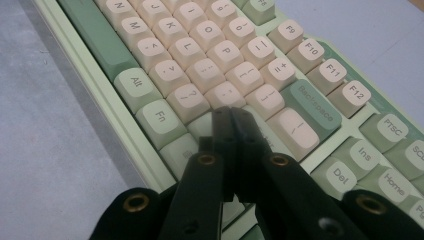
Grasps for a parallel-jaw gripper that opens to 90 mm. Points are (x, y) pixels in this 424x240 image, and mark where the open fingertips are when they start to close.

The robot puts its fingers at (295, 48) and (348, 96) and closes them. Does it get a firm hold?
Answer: No

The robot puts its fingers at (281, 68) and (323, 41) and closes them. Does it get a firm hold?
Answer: Yes

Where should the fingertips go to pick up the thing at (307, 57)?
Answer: [[299, 86], [340, 58]]

